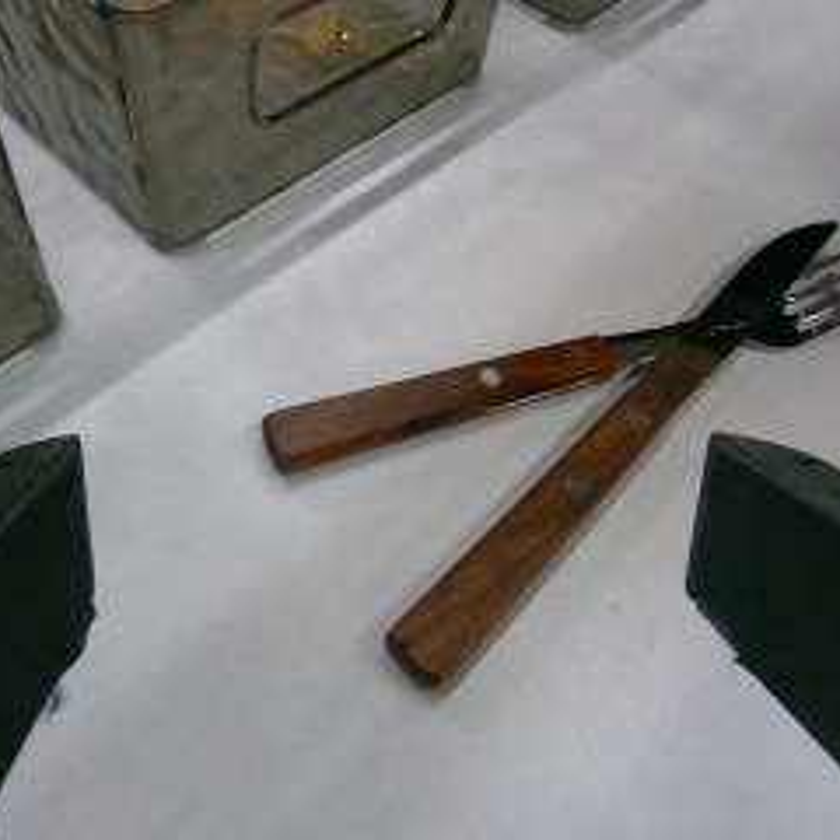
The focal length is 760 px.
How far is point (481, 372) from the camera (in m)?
0.203
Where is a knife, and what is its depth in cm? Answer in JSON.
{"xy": [432, 638], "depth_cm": 16.6}
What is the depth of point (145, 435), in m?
0.200
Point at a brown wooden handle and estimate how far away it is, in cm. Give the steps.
Pixel: (323, 428)
Edges: (267, 447), (606, 350)
Size in the image = sqrt((606 - 267)**2 + (447 - 350)**2) = 353 px
Real size ~ 9.8 cm
Distance = focal length * real size / size in the image = 760 * 9.8 / 353 = 21.1 cm
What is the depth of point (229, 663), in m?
0.171
